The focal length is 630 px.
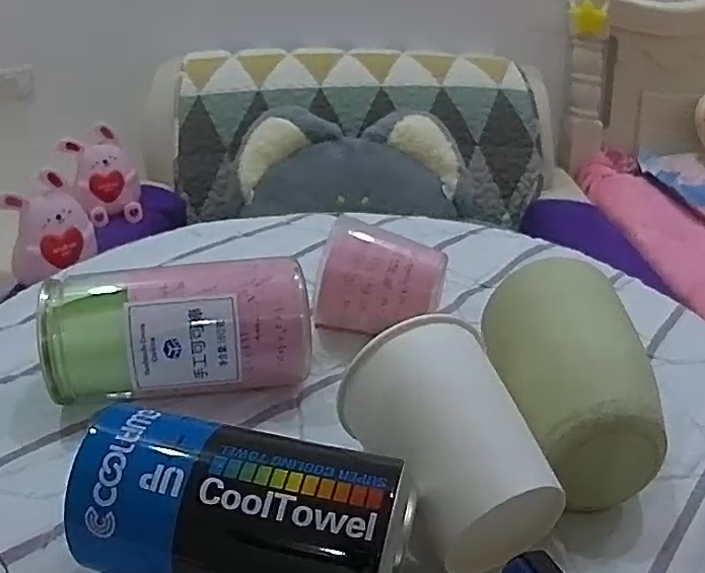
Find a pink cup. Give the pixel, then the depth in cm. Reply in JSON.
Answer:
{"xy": [378, 278], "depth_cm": 34.8}

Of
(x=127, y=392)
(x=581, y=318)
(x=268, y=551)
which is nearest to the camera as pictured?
(x=268, y=551)

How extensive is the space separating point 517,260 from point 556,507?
0.286 meters

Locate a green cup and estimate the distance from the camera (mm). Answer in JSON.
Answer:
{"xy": [576, 389], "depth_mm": 238}

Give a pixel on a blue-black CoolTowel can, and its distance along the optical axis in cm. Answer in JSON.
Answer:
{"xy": [241, 521], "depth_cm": 17.5}

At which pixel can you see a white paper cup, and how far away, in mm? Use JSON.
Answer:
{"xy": [444, 440], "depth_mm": 219}

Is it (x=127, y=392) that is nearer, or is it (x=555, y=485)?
(x=555, y=485)

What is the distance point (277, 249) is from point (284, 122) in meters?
0.595

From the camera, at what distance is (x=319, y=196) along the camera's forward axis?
968 millimetres

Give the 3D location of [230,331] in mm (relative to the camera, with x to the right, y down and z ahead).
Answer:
(-57, 21, 290)

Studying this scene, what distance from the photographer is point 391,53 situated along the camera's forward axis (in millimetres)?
1163

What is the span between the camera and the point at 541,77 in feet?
4.023

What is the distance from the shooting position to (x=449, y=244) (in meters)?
0.497

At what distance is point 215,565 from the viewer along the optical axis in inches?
6.86

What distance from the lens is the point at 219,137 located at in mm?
1082

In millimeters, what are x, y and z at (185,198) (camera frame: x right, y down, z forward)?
(-296, -164, 1096)

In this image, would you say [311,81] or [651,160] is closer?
[311,81]

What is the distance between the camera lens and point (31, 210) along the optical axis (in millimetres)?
691

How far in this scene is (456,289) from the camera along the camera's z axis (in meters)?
0.429

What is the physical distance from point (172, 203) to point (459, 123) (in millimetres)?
525

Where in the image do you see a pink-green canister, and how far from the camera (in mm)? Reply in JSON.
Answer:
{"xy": [175, 339], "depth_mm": 284}

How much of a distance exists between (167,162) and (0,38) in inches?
21.66
